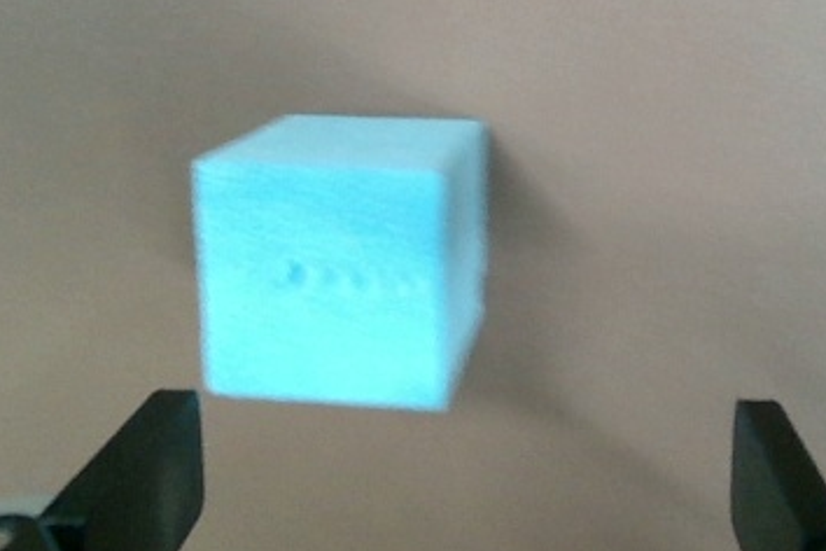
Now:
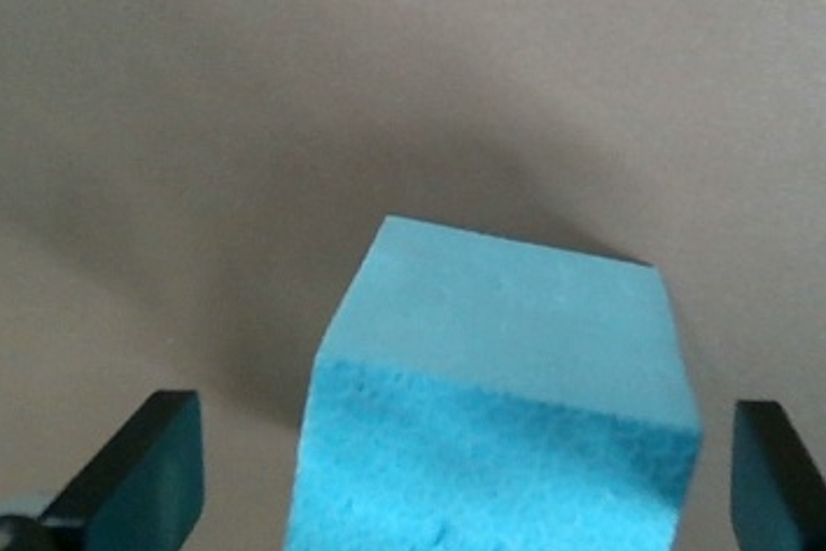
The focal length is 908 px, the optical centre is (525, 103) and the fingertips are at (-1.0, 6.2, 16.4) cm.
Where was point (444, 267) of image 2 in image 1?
[311, 130]
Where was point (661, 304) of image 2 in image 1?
[469, 134]
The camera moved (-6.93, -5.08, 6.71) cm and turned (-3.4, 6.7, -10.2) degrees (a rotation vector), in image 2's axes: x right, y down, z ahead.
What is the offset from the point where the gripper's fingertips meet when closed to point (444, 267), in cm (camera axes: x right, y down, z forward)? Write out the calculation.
Same point in image 1: (311, 130)
Lens distortion: small
With the camera's turn undone = (311, 130) rotated by (3.4, -6.7, 10.2) degrees = (199, 27)
Disparity in x = 199 - 444 = -245 px
Pixels from centre = 199 - 525 = -326 px
Depth = (focal length × move right - pixels from centre × move ahead) / disparity = (908 × (-6.93) - (-326) × 6.71) / (-245) = (-6292.44 - (-2187.46)) / (-245) = -4104.98 / (-245) = 16.8 cm
Right of the camera = (x - centre x) × depth / focal length = (444 - 525) × 16.8 / 908 = -1.5 cm
Down from the camera = (y - centre y) × depth / focal length = (267 - 103) × 16.8 / 908 = 3.0 cm
From the fingertips = (right, down, depth) - fingertips = (-1.5, 3.0, 16.8) - (-1.0, 6.2, 16.4) = (-0.5, -3.2, 0.4) cm
Would closing now pinch that exact spot? no
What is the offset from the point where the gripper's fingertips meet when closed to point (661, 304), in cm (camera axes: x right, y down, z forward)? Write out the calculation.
Same point in image 1: (469, 134)
Lens distortion: small
With the camera's turn undone = (469, 134) rotated by (3.4, -6.7, 10.2) degrees = (362, 60)
Disparity in x = 362 - 661 = -299 px
Pixels from centre = 362 - 525 = -163 px
Depth = (focal length × move right - pixels from centre × move ahead) / disparity = (908 × (-6.93) - (-163) × 6.71) / (-299) = (-6292.44 - (-1093.73)) / (-299) = -5198.71 / (-299) = 17.4 cm
Right of the camera = (x - centre x) × depth / focal length = (661 - 525) × 17.4 / 908 = 2.6 cm
Down from the camera = (y - centre y) × depth / focal length = (304 - 103) × 17.4 / 908 = 3.9 cm
From the fingertips = (right, down, depth) - fingertips = (2.6, 3.9, 17.4) - (-1.0, 6.2, 16.4) = (3.6, -2.3, 1.0) cm
Would closing now pinch that exact spot? no
